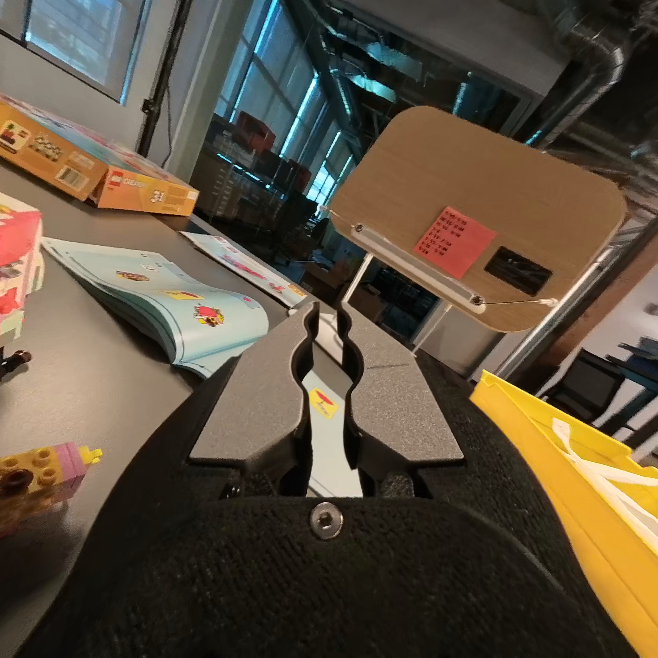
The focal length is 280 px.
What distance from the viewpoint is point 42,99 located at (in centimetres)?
216.7

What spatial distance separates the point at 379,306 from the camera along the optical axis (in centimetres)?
295.5

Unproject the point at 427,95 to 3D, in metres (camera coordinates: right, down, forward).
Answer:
(1.257, -2.984, 3.522)

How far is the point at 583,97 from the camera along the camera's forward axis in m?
2.11

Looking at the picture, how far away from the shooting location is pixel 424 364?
0.303ft

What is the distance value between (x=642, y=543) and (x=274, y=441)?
0.685ft

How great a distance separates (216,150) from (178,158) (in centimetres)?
61.8

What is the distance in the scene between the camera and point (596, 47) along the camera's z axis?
5.992 ft

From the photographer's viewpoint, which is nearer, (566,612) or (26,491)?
(566,612)

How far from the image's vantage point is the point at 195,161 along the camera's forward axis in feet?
10.54

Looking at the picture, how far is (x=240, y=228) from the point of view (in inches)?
160.42

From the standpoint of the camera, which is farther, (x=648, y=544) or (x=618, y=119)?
(x=618, y=119)

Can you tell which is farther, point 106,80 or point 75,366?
point 106,80

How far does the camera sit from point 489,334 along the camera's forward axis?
3.82m

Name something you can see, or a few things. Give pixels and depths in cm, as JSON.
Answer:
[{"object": "yellow bin", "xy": [569, 480], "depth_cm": 19.1}, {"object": "small yellow-and-pink brick block", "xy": [39, 470], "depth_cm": 9.9}, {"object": "stand", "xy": [480, 213], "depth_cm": 38.2}, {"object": "open light blue booklet", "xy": [160, 295], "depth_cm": 23.8}, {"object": "dark grey table", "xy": [89, 374], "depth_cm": 17.2}, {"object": "orange set box", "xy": [89, 171], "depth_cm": 36.1}]

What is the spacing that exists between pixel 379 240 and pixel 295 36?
211.23 inches

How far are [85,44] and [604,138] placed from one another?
452.3 cm

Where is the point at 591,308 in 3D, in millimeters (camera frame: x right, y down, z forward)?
(2155, -168, 2271)
